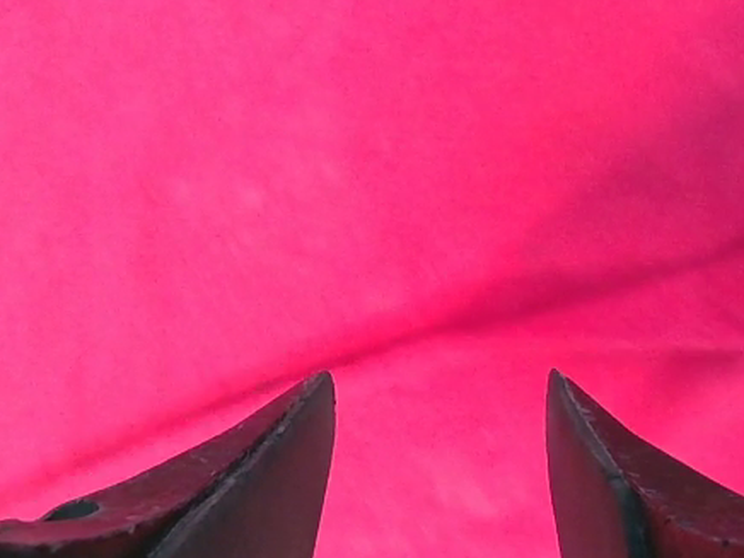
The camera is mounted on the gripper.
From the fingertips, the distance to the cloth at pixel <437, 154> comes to 8.2 cm.
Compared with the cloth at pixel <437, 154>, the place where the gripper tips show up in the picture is lower.
